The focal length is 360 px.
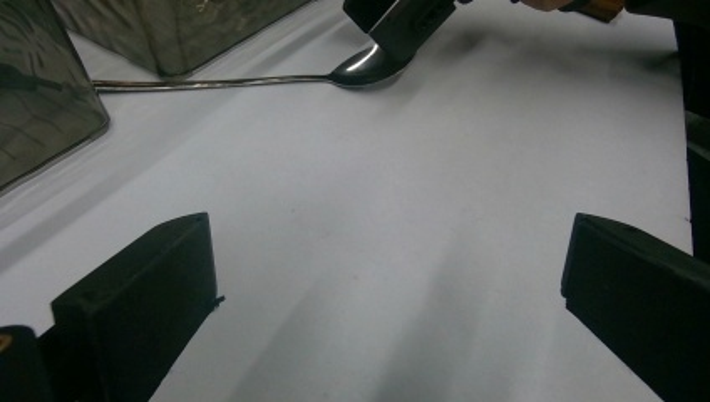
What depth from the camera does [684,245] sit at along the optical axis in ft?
0.551

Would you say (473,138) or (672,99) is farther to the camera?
(672,99)

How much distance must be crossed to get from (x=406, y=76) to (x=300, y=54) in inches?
2.65

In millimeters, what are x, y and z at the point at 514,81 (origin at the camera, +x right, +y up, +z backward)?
(106, 78, -237)

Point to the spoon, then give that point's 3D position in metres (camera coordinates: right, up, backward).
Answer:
(360, 69), at (0.004, 0.073, -0.203)

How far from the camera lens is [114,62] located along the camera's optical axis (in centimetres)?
19.9

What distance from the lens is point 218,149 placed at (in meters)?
0.170

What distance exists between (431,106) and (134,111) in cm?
15.7

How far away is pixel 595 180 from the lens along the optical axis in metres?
0.188

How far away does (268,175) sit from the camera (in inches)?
6.47

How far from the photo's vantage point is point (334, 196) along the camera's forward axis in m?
0.161

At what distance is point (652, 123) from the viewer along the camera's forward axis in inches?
8.92

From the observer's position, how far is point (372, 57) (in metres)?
0.202

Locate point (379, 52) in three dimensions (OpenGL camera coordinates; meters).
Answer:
(0.014, 0.082, -0.201)

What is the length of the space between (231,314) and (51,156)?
106mm

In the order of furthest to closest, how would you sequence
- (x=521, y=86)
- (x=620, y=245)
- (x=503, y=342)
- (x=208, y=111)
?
(x=521, y=86)
(x=208, y=111)
(x=503, y=342)
(x=620, y=245)

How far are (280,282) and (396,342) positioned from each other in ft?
0.153

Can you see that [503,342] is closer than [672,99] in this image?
Yes
